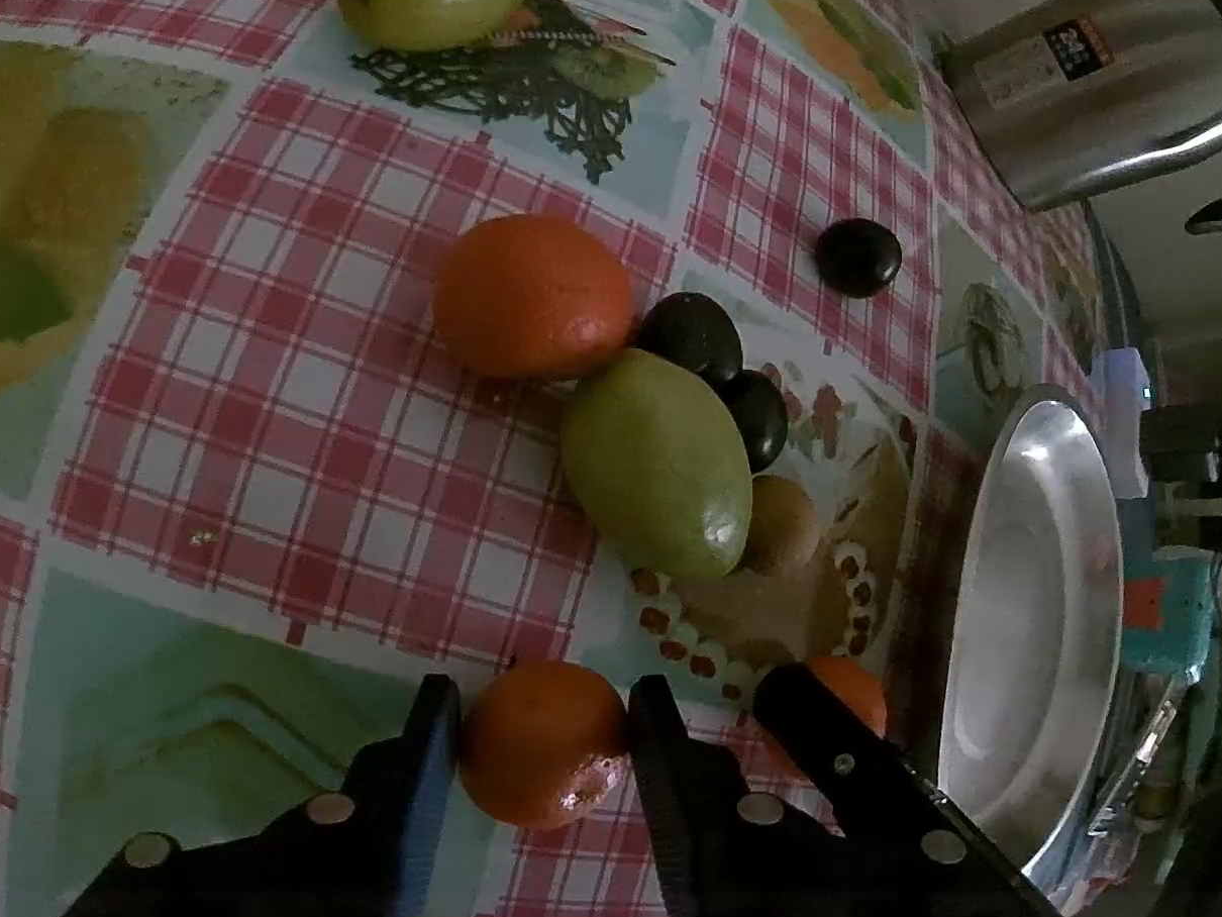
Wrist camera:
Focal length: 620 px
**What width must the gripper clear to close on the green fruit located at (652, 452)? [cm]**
about 3.6 centimeters

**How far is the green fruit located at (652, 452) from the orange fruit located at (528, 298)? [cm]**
about 3.7 centimeters

